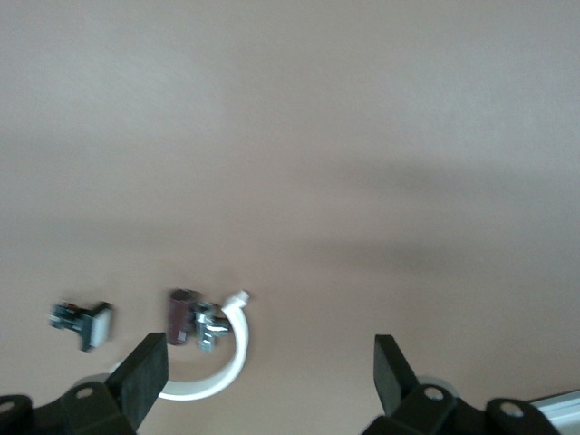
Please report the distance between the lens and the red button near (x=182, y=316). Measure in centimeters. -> Looks like 40.2 centimeters.
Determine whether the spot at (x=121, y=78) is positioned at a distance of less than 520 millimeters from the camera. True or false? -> true
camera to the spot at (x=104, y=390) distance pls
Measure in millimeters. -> About 108 millimeters from the camera.
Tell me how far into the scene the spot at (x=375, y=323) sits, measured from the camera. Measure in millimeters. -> Somewhere near 443 millimeters.
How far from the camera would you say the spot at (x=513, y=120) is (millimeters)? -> Maybe 384 millimeters.
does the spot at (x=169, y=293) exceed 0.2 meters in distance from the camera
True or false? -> true
